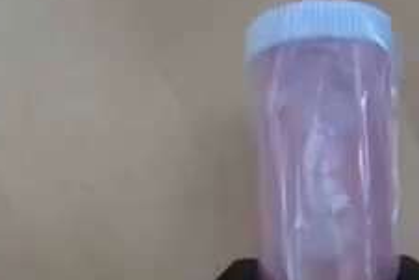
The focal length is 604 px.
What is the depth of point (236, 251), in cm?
14.6
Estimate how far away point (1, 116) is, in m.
0.143
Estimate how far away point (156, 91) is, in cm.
14.7
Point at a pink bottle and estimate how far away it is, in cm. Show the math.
Location: (325, 206)
Edge pixels: (261, 204), (395, 197)
Size in the image = sqrt((395 - 261)**2 + (204 - 197)**2) = 134 px
Physical size ~ 2.1 cm
Distance from the camera = focal length * physical size / size in the image = 604 * 2.1 / 134 = 9.5 cm
